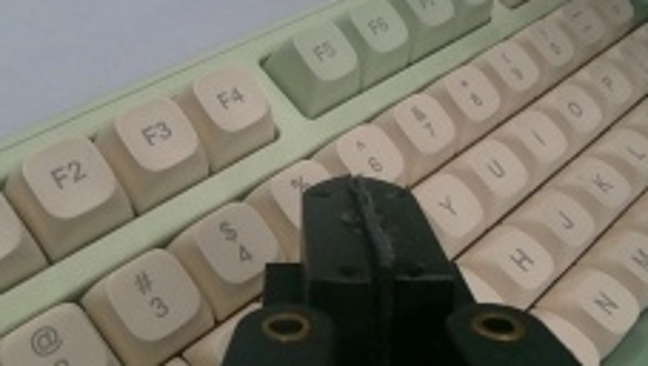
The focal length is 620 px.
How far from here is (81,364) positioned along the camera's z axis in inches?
3.78

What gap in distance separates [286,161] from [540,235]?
0.06m

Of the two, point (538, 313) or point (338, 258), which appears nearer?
point (338, 258)

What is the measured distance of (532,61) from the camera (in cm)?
17.3

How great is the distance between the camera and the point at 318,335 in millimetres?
69

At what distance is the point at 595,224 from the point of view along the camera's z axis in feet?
0.50

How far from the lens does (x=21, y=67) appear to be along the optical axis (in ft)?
0.55

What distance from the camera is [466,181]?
14.8 cm

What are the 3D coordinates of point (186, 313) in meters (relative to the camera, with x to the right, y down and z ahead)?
(-0.024, 0.023, 0.106)

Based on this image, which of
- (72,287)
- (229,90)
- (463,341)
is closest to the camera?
(463,341)

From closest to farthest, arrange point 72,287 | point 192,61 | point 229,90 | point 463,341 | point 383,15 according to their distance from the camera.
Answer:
point 463,341 → point 72,287 → point 229,90 → point 383,15 → point 192,61

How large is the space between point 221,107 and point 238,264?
3.5 cm

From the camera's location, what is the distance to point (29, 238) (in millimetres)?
105

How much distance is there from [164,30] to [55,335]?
0.12m

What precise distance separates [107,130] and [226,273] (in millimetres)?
36

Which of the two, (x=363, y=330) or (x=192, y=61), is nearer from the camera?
(x=363, y=330)

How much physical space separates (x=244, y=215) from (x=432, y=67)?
0.07m

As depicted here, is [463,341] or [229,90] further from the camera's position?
[229,90]

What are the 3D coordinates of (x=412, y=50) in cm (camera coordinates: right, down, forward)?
(2.3, -3.4, 16.5)

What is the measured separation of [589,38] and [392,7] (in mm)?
65

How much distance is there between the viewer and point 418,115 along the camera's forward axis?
0.15 metres

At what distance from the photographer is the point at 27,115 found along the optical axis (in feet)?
0.53

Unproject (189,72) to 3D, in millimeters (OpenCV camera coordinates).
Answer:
(-31, -25, 141)
